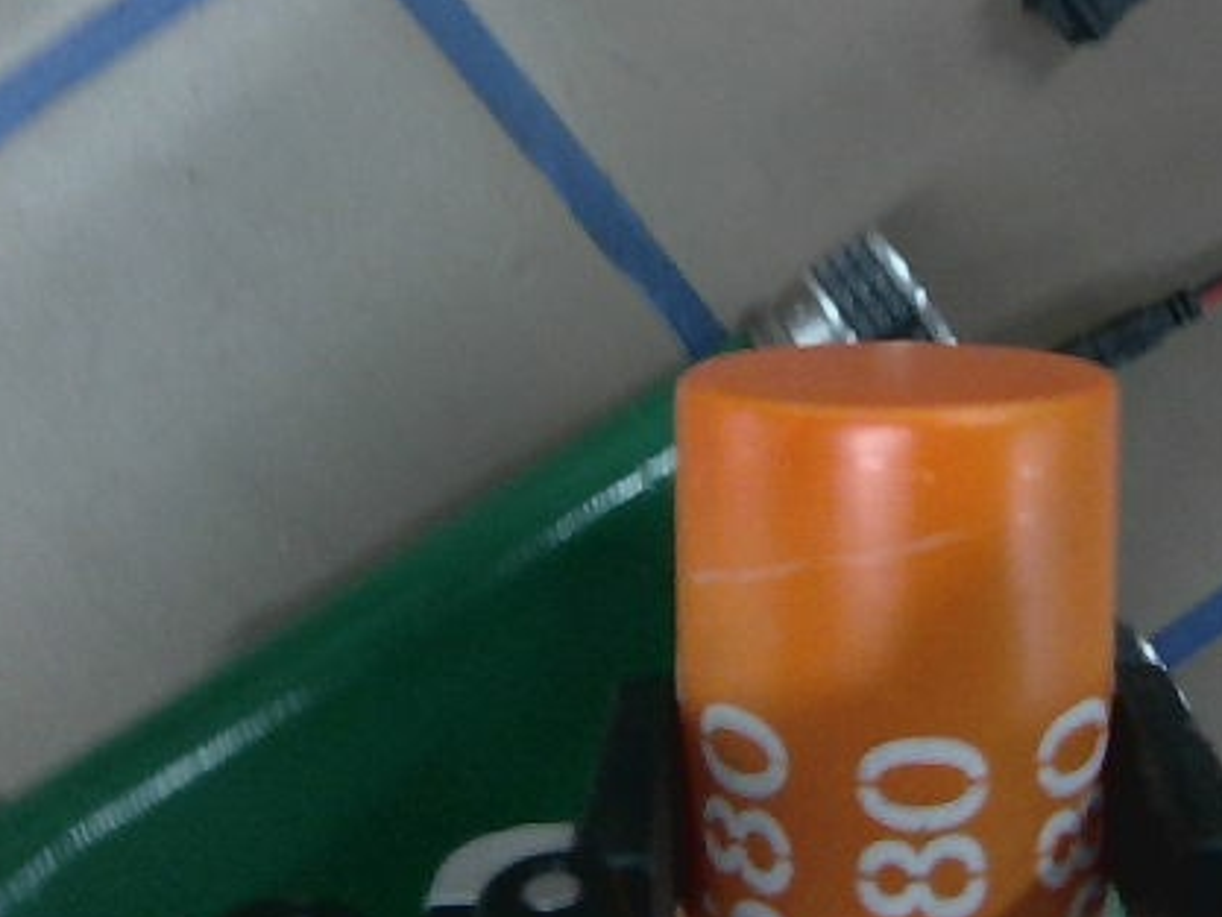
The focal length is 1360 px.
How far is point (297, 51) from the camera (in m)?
0.266
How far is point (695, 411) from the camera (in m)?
0.139
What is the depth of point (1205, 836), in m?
0.118
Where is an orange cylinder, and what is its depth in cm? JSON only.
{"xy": [898, 505], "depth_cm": 12.8}
